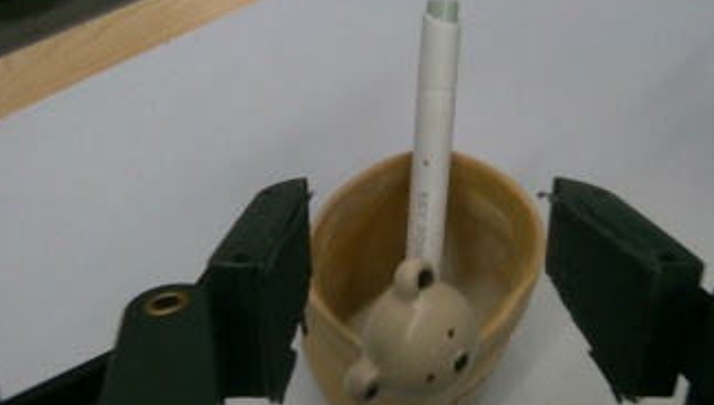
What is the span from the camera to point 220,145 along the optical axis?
0.894ft

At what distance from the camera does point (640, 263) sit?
0.070 metres

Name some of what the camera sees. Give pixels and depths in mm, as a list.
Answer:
- cup (482,241): 173 mm

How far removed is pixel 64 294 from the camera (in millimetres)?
226

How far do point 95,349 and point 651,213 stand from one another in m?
0.270

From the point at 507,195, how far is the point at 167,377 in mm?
123

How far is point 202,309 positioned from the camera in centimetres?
6.9

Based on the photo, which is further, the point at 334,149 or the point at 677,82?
the point at 677,82

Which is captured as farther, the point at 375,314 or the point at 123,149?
the point at 123,149

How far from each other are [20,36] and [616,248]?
163.3 cm

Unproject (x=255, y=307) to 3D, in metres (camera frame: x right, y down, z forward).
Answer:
(-0.015, 0.016, 0.074)

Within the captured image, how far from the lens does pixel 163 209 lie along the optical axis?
0.250 meters

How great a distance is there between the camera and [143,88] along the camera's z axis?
0.302 meters

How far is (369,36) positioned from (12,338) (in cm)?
25.9

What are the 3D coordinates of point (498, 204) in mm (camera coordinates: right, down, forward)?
(48, 1, 159)

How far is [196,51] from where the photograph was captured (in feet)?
1.050

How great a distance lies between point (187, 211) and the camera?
24.9 centimetres

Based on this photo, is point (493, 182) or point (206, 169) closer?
point (493, 182)
